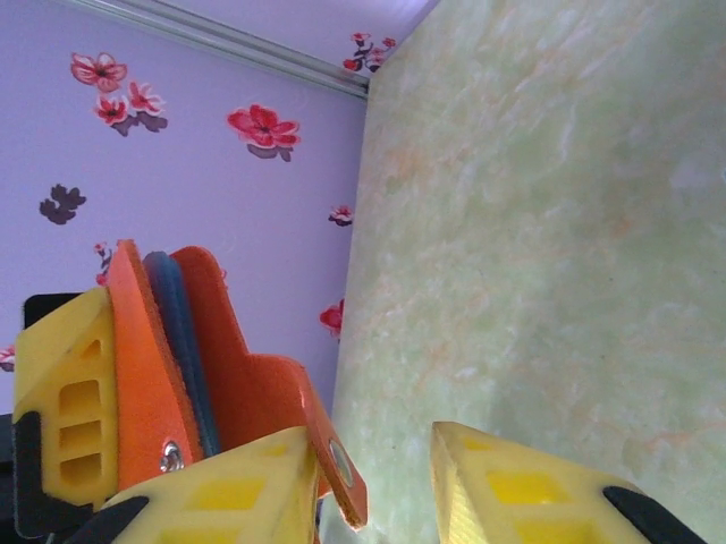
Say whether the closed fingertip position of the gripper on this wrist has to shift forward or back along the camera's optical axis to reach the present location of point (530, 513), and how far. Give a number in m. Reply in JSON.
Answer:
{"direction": "back", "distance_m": 0.034}

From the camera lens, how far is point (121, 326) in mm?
119

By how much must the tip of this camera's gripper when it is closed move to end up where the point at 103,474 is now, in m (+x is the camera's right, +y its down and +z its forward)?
(-0.083, 0.026, 0.042)

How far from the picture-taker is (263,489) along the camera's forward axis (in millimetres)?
68

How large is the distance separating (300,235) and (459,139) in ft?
1.194

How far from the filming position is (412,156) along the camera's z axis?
0.538 meters

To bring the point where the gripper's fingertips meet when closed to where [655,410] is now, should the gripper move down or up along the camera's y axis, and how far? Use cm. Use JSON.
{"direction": "down", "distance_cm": 3.8}

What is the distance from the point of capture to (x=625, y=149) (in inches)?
10.82

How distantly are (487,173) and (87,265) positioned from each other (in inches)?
21.58

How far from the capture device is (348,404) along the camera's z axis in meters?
0.593

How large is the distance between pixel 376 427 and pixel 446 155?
316mm

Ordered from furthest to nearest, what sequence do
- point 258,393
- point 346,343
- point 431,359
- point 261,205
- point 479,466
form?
point 261,205 → point 346,343 → point 431,359 → point 258,393 → point 479,466

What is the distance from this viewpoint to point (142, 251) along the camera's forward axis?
2.101 feet

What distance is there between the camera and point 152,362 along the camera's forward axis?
0.099m

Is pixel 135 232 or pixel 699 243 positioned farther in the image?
pixel 135 232

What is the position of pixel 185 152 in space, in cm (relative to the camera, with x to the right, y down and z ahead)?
(-27.7, -18.5, 67.4)

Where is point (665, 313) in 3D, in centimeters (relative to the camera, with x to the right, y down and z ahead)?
(16.3, 2.2, 23.8)

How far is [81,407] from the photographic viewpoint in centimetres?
12.8

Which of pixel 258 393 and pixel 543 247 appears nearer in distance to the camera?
pixel 258 393

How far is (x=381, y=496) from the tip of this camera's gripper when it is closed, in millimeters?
437

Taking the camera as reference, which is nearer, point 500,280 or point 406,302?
point 500,280

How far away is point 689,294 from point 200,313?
0.242 m

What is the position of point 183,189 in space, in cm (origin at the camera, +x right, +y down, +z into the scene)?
(-27.8, -12.6, 66.9)

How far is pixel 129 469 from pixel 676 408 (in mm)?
249

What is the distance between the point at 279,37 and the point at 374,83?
0.550ft

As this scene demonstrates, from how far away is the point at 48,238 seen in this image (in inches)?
23.43

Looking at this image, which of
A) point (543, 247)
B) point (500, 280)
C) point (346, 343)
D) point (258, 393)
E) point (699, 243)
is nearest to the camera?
point (258, 393)
